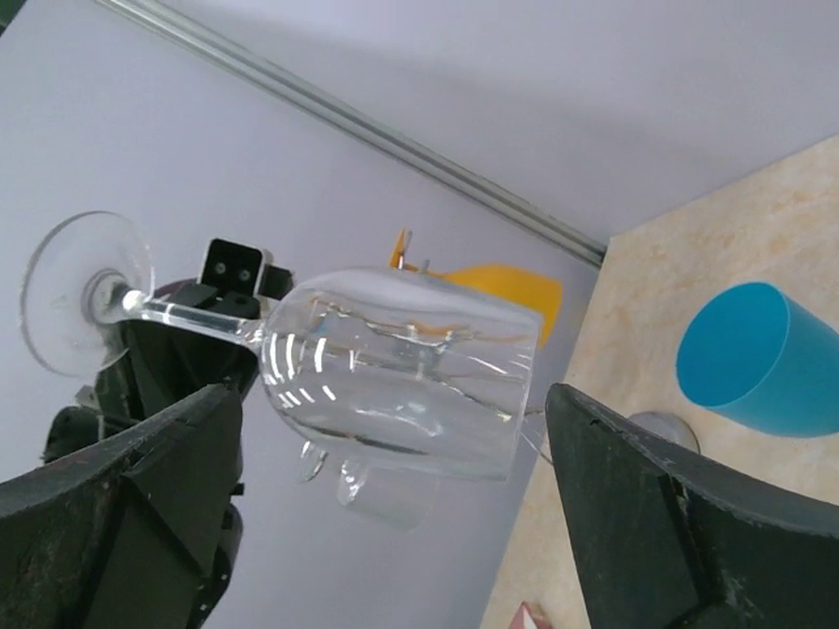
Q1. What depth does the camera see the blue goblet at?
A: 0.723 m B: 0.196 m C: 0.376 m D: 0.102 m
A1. C

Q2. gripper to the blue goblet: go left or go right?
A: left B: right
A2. B

